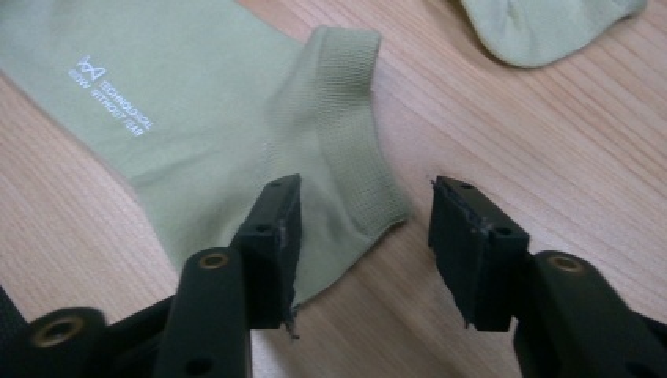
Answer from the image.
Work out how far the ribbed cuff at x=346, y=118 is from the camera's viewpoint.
Depth: 10.0 cm.
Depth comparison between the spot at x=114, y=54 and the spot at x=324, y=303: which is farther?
The spot at x=114, y=54.
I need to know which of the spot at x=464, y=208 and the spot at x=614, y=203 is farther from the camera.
I'd go with the spot at x=614, y=203.
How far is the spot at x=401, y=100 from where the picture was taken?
Roughly 12.3 cm.
